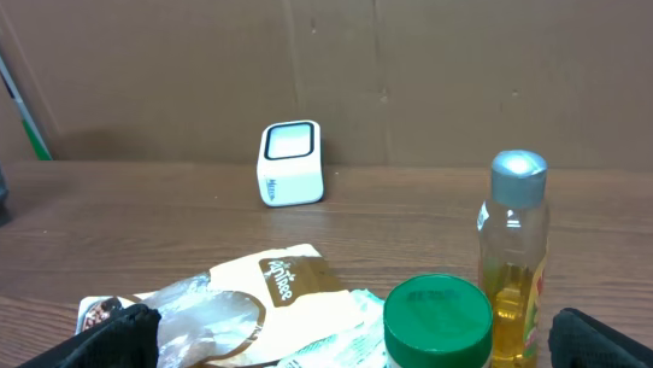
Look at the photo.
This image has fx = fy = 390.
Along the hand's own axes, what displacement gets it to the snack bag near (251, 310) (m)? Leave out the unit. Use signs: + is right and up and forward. (-0.095, -0.159, 0.178)
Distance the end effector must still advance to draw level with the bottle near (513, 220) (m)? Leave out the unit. 0.128
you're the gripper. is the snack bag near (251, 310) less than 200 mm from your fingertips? no
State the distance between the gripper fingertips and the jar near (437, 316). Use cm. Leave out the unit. 14.5
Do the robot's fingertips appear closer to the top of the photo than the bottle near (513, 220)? no
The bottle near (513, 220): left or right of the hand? right
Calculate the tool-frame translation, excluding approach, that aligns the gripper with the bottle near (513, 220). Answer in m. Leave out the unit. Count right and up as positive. (0.087, -0.044)
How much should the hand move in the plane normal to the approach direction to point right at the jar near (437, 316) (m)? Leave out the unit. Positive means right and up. (0.042, -0.093)
